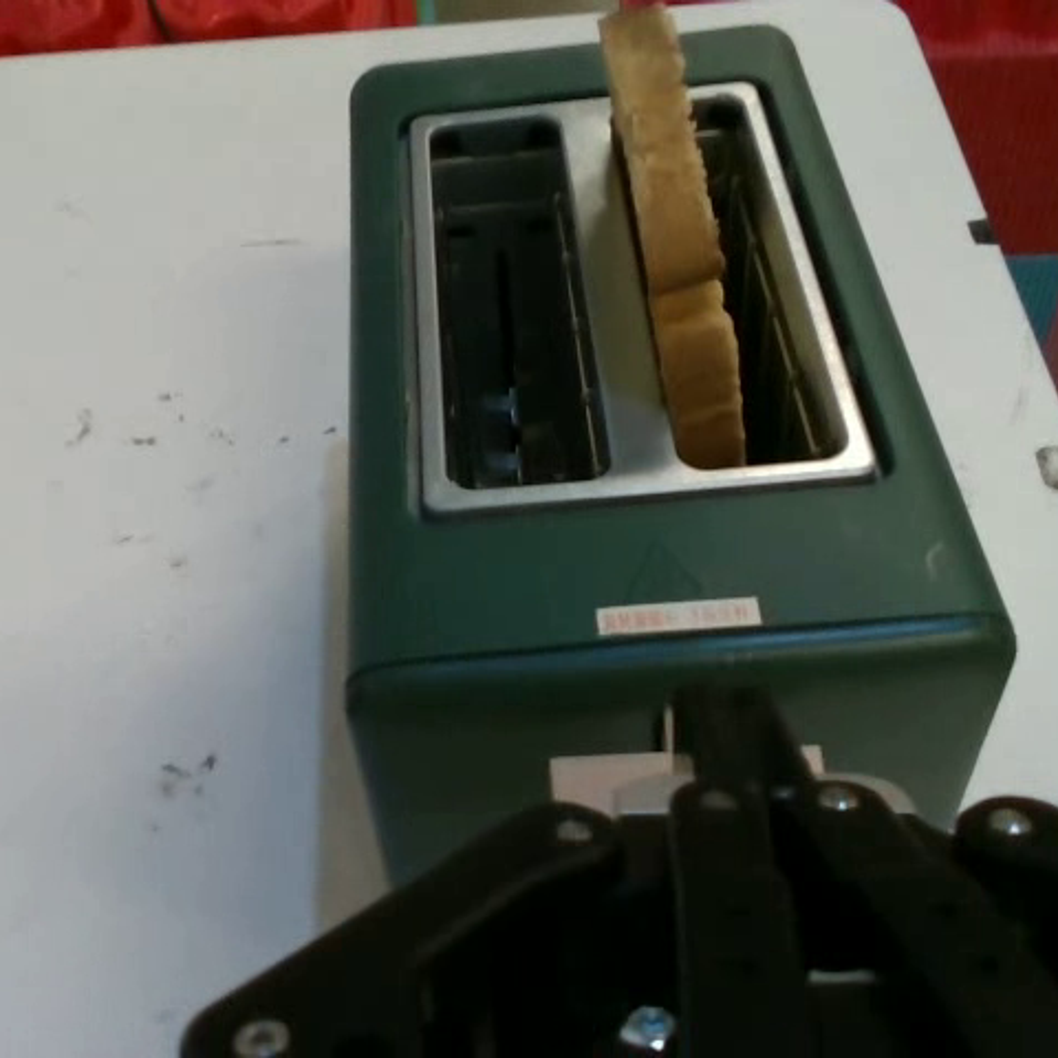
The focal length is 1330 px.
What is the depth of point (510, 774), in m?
0.253
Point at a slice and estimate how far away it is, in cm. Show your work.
Pixel: (675, 241)
Opposite edges: (638, 240), (716, 226)
Size in the image = sqrt((716 - 638)^2 + (240 - 226)^2) = 79 px
Physical size: about 1.5 cm
Distance from the camera = focal length * physical size / size in the image = 1330 * 1.5 / 79 = 25.3 cm
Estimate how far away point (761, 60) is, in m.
0.344
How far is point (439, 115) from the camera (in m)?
0.338
